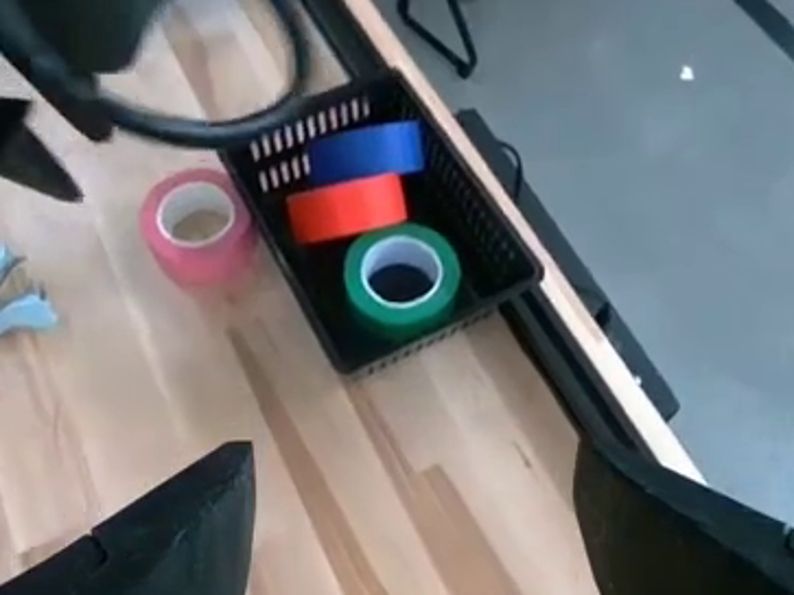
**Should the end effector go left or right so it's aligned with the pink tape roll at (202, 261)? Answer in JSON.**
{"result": "left"}

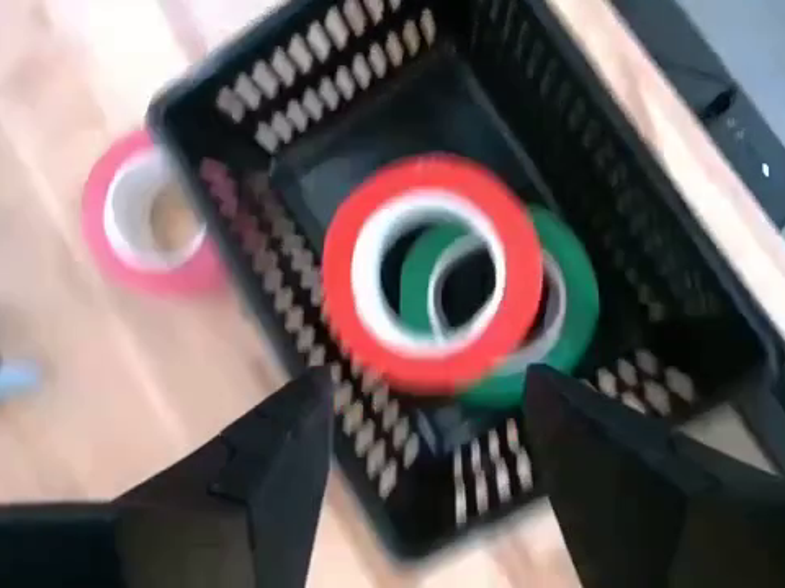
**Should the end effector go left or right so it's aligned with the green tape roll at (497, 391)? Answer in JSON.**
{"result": "right"}

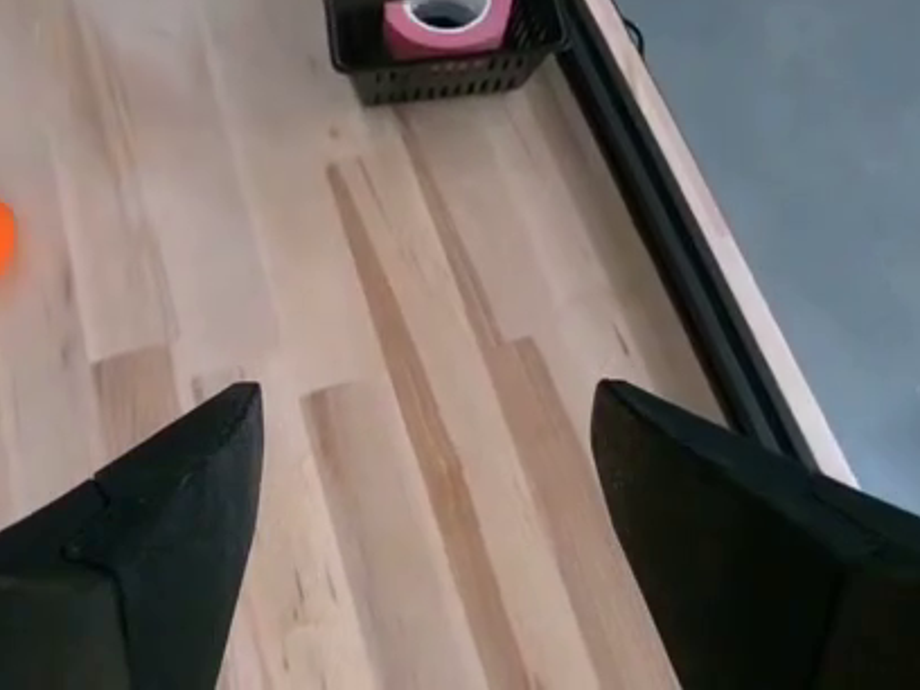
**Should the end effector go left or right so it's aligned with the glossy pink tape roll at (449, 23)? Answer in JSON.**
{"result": "right"}

